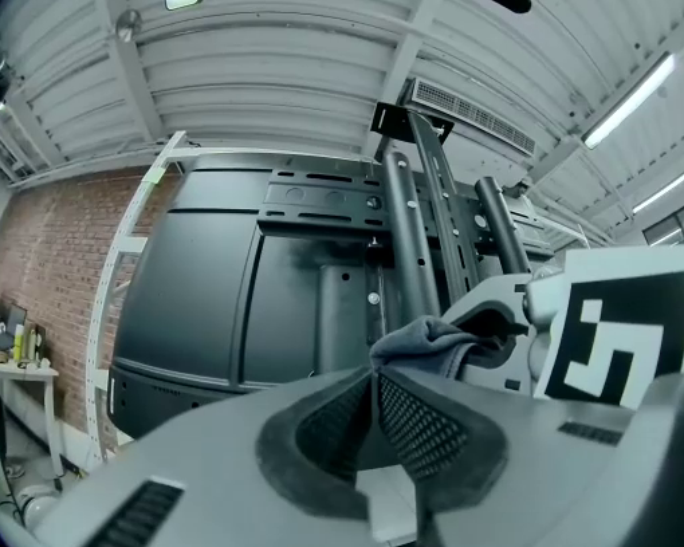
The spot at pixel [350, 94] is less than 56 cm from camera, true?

no

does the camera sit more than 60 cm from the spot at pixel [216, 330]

no

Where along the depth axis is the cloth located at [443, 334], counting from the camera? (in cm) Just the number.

14.5

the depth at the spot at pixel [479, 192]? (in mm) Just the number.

349

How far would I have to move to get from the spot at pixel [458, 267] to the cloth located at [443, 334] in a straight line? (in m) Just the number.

0.193

